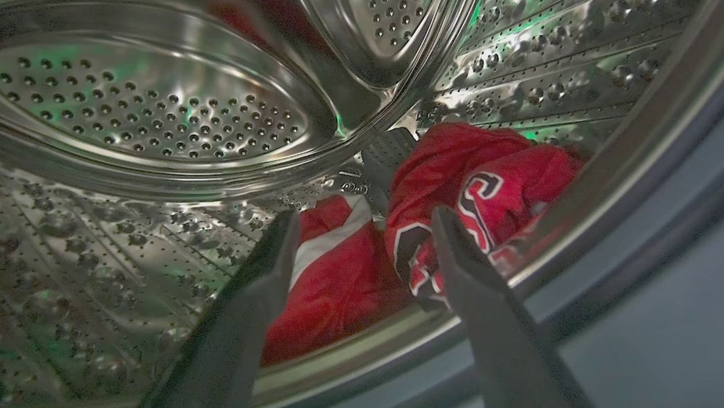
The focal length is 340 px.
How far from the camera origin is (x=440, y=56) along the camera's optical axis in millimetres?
376

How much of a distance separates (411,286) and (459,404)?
71 mm

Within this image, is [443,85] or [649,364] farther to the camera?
[443,85]

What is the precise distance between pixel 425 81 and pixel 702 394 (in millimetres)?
352

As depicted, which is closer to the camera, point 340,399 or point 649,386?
point 649,386

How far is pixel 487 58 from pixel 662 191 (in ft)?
0.855

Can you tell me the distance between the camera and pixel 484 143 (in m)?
0.264

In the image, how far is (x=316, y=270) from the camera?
24.5 cm

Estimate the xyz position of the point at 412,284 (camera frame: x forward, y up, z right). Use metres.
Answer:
(0.213, -0.050, 0.031)

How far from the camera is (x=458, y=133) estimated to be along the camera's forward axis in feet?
0.919

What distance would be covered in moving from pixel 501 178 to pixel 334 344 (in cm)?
14.0

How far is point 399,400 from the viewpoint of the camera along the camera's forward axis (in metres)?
0.167

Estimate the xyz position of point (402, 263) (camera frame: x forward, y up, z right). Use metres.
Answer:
(0.228, -0.040, 0.027)

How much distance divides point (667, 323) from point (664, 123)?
0.079 metres

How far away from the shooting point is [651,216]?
0.439 ft

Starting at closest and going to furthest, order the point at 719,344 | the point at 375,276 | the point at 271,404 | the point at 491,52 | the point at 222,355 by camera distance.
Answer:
the point at 222,355 < the point at 719,344 < the point at 271,404 < the point at 375,276 < the point at 491,52

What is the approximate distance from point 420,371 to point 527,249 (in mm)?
84

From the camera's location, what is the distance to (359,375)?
182mm

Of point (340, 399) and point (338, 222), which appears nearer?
point (340, 399)

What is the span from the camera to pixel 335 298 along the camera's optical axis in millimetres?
226

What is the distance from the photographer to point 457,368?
0.554 feet

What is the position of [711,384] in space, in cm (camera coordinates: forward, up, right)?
(10.6, -6.1, 11.7)

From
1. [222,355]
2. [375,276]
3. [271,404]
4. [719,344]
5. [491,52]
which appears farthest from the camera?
[491,52]
